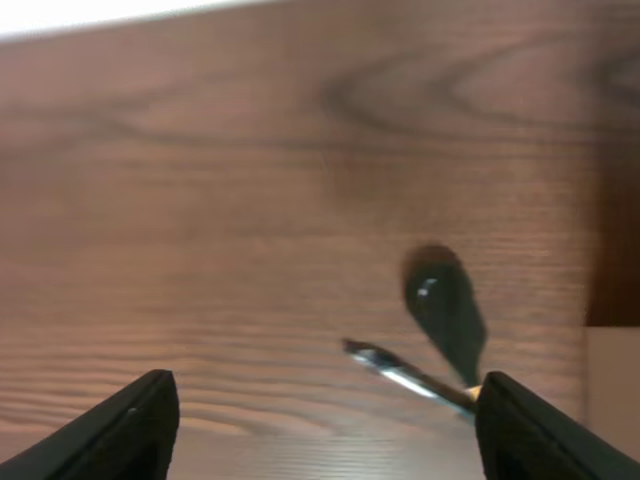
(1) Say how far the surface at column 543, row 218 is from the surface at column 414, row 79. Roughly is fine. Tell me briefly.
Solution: 14 cm or so.
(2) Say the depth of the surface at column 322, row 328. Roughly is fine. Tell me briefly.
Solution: 31 cm or so.
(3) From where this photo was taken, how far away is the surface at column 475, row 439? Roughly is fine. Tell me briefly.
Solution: About 29 cm.
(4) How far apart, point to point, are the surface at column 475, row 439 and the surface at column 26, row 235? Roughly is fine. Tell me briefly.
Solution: Roughly 39 cm.
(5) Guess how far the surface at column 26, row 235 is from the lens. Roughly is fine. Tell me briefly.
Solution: I'd estimate 37 cm.
